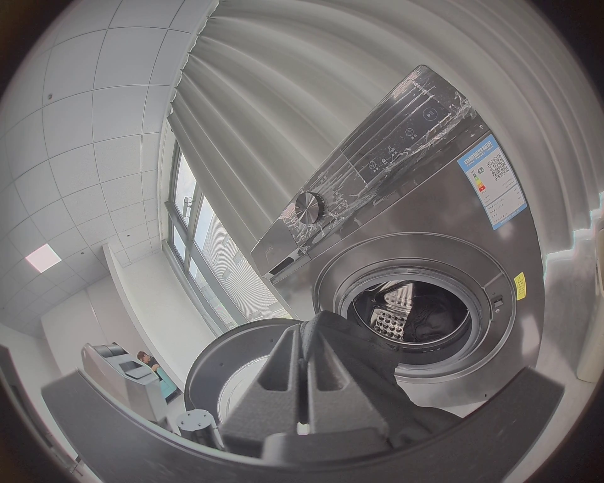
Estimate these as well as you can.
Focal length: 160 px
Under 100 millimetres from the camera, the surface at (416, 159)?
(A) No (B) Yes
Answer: (A)
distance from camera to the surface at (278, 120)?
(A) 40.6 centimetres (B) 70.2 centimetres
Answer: (B)
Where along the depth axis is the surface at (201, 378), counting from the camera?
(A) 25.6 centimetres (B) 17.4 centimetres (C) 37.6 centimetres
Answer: (A)
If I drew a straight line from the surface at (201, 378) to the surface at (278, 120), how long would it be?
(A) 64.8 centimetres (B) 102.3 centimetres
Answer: (B)
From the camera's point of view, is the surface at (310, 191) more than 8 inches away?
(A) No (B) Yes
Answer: (B)
